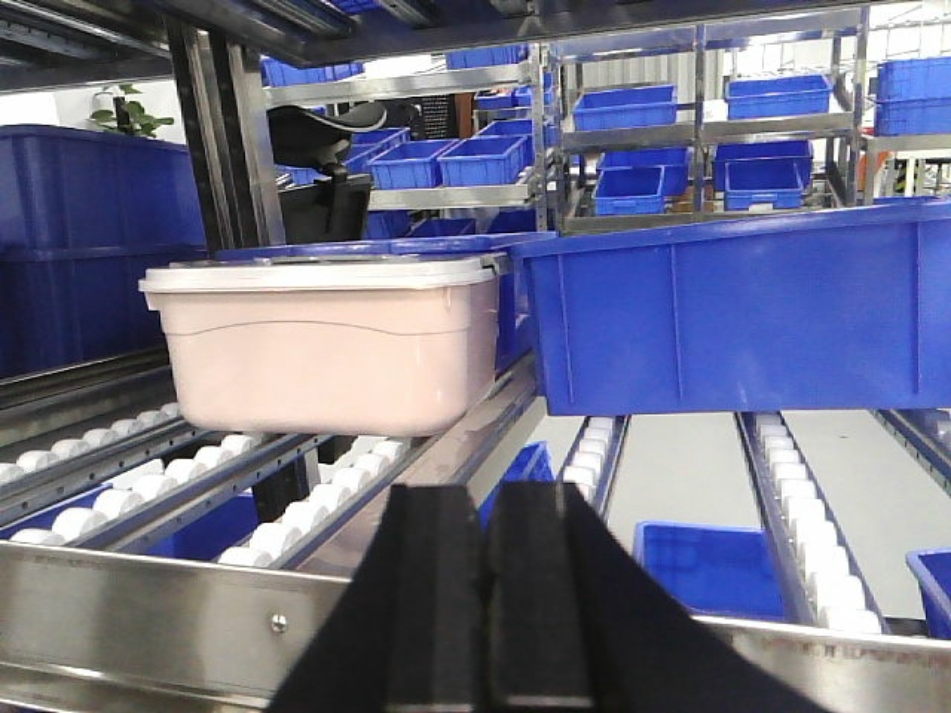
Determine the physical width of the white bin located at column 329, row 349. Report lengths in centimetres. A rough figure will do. 15 centimetres
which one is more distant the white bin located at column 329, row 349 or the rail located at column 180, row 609 the white bin
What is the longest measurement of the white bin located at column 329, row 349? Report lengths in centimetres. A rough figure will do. 30 centimetres
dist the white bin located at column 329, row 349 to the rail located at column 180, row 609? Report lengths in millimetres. 282 millimetres
